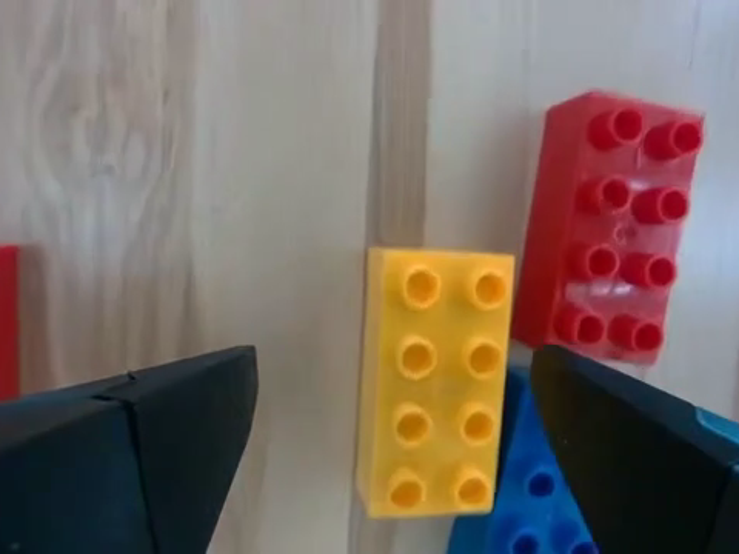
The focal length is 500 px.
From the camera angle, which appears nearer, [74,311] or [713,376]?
[74,311]

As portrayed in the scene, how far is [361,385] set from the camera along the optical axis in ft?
0.424

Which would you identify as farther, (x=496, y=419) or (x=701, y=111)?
(x=701, y=111)

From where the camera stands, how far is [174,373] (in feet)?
0.268

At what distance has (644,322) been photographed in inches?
4.75

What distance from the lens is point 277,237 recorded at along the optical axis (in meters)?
0.123

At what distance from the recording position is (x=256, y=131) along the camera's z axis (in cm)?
12.0

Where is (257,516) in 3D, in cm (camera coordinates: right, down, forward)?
(-2.9, 6.3, 12.9)

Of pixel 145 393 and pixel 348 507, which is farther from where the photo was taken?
pixel 348 507

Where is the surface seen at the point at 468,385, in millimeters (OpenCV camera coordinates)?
(22, 24, 113)

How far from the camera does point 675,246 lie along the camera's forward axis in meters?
0.124

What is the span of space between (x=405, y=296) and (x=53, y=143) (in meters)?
0.087

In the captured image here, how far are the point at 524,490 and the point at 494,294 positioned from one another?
50 mm

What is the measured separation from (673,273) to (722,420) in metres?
0.058

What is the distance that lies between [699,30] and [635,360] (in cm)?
9.6

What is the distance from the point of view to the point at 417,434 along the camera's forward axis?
4.40 inches

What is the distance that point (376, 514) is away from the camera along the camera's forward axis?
4.40 inches

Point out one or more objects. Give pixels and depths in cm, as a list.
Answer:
- blue brick (530, 491): 12.2 cm
- yellow brick (436, 379): 11.2 cm
